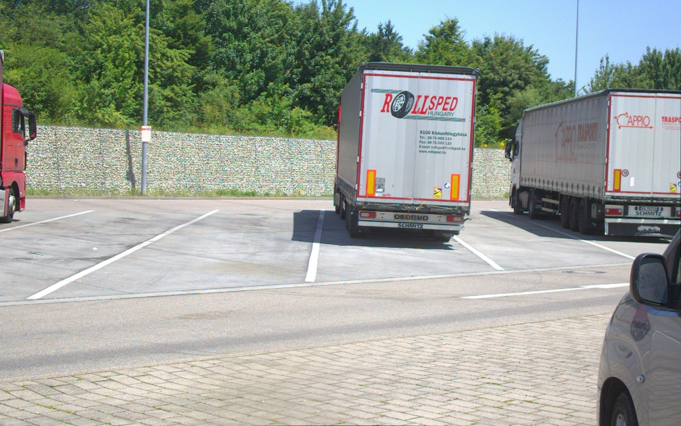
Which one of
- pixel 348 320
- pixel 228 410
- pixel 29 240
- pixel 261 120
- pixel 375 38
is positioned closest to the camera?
pixel 228 410

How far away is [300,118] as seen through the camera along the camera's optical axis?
58.2 meters

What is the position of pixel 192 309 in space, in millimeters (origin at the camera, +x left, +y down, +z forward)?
(1748, 1202, 14563)

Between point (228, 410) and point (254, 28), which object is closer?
point (228, 410)

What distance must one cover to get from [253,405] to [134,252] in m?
15.3

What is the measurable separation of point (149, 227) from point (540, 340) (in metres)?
19.7

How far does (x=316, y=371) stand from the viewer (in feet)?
29.6

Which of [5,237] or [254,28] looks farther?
[254,28]

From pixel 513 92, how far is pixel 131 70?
27.7 metres

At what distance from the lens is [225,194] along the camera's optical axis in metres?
49.6

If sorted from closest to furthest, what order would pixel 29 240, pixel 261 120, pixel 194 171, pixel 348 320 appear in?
pixel 348 320
pixel 29 240
pixel 194 171
pixel 261 120

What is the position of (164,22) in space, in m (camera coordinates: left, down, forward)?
(7.95, -8.42, 55.47)

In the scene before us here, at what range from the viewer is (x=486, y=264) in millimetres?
23624

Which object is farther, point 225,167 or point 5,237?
point 225,167

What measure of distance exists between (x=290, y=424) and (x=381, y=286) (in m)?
11.6

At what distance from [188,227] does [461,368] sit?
21434mm

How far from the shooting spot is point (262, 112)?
2223 inches

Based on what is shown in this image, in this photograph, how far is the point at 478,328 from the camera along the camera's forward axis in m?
12.8

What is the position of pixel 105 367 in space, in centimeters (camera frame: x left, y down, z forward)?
(185, 125, 968)

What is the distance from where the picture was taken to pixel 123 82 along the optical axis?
5080 cm

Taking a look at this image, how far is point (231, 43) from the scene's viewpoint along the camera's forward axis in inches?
2241

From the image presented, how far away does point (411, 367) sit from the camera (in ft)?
30.9

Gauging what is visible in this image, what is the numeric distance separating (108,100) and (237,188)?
6469 millimetres
